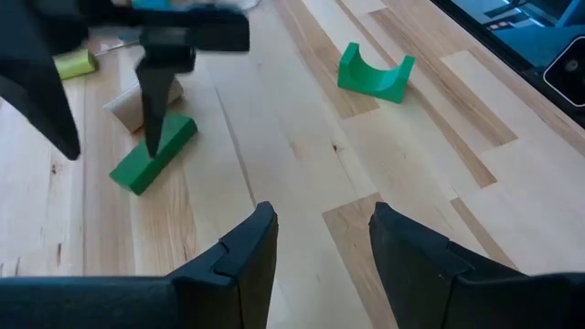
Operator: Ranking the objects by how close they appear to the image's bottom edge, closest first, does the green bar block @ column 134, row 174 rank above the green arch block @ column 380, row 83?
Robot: Yes.
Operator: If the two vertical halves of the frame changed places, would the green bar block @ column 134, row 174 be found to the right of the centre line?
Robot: Yes.
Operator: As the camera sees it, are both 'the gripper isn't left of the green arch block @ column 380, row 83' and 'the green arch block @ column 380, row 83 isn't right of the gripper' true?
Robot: No.
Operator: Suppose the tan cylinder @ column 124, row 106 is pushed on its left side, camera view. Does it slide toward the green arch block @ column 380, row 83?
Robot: Yes.
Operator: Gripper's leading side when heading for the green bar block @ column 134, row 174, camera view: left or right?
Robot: Left.
